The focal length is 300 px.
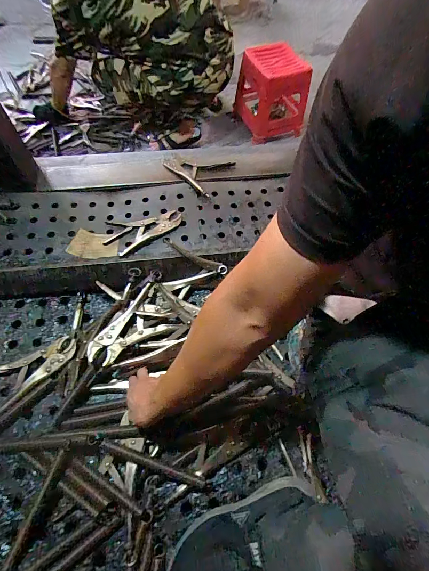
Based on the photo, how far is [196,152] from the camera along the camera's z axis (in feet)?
3.19

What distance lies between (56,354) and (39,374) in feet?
0.16

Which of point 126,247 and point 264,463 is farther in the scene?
point 126,247

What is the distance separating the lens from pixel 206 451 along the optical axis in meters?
0.58

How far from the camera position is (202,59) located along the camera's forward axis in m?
1.08

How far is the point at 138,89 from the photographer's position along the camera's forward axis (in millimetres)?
1125

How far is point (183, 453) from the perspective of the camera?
0.58 meters

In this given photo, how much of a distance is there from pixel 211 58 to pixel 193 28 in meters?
0.10

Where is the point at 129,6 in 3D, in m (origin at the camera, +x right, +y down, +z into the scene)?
(-0.275, -0.903, 0.976)

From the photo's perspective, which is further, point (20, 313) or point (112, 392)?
point (20, 313)

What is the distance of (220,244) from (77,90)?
145.1 centimetres

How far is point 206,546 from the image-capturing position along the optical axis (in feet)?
1.66

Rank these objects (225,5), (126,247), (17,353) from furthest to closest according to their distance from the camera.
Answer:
(225,5) → (126,247) → (17,353)

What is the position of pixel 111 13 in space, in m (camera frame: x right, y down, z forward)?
(-0.341, -0.904, 1.004)

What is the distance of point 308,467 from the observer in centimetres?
57.5

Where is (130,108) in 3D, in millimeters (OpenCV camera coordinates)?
(-352, -745, 1273)

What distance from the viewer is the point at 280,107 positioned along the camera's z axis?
4.758 ft

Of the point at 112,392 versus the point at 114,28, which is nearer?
the point at 112,392

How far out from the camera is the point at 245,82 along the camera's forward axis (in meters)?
1.36

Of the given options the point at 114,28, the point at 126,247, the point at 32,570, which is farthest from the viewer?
the point at 114,28

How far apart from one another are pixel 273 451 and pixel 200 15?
4.478ft

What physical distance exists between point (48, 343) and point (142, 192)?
0.48m

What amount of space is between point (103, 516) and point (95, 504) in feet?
0.08
